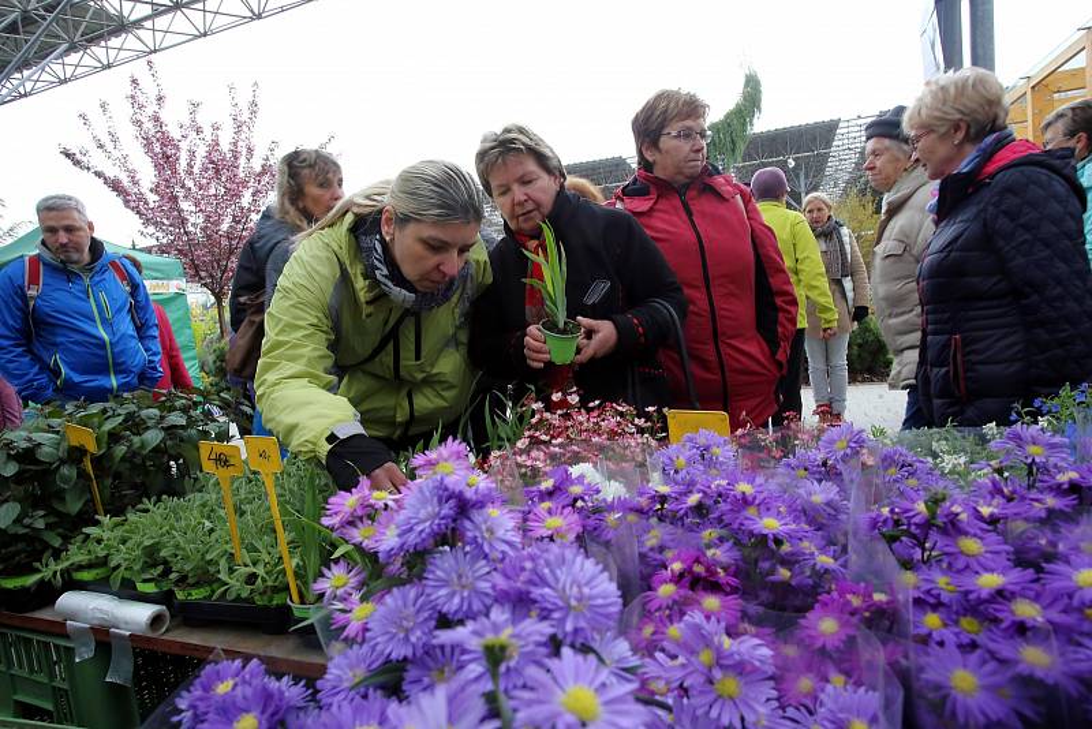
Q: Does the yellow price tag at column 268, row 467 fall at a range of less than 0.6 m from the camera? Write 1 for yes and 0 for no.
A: 0
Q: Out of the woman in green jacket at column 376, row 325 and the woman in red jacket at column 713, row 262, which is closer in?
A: the woman in green jacket
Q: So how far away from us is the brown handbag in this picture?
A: ~2.43 m
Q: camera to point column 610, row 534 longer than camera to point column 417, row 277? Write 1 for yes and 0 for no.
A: 0
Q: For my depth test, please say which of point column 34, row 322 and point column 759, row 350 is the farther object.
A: point column 34, row 322
